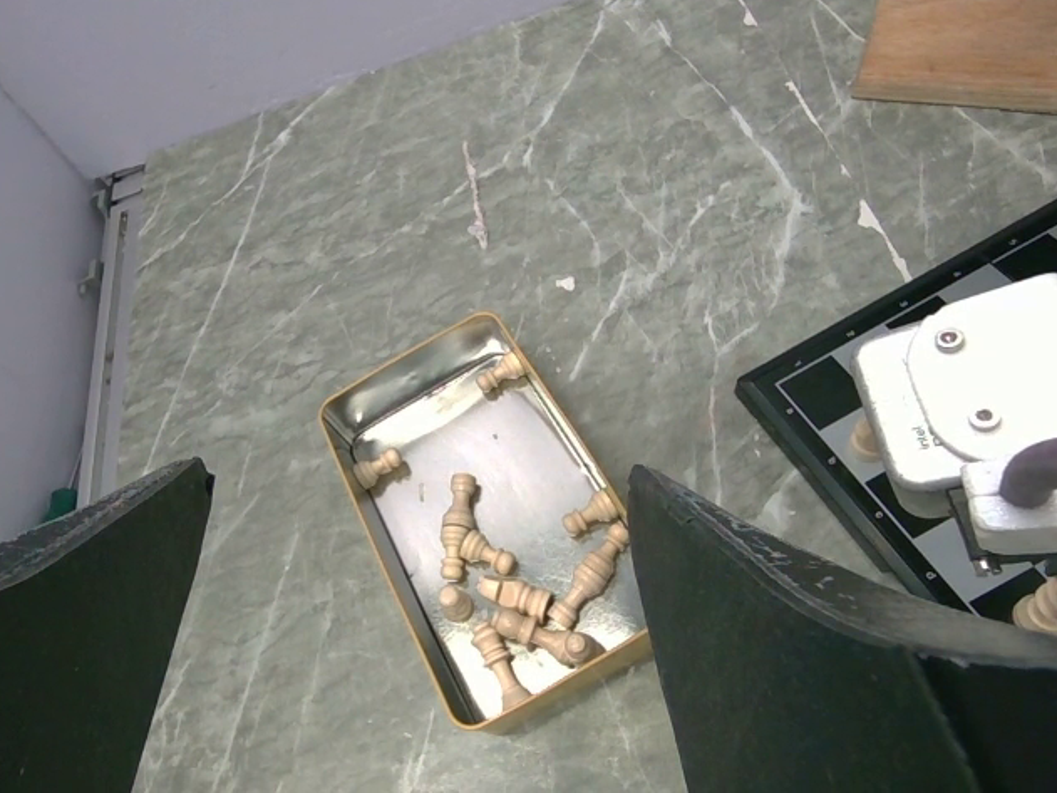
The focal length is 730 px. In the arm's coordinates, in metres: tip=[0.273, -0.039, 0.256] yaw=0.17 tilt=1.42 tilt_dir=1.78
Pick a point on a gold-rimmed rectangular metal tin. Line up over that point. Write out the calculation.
Gold-rimmed rectangular metal tin: pixel (414, 408)
Spot straight below the gripper: (563, 672)
Gap right in the picture ≈ -0.079 m
Gap up in the picture ≈ 0.156 m
Picture right, in the arm's axes = (cos(yaw), sin(yaw)) = (cos(0.17), sin(0.17)) = (0.986, 0.169)
Picture up, in the arm's axes = (-sin(yaw), cos(yaw)) = (-0.169, 0.986)
Move = gap right × picture right + gap up × picture up = -0.079 × (0.986, 0.169) + 0.156 × (-0.169, 0.986) = (-0.104, 0.140) m
Target = tip + move = (0.273, -0.039) + (-0.104, 0.140) = (0.169, 0.101) m
Distance to move = √((-0.104)² + 0.140²) = 0.174 m
Lined up before moving (within 0.02 m)? 0.174 ≥ 0.02, so no
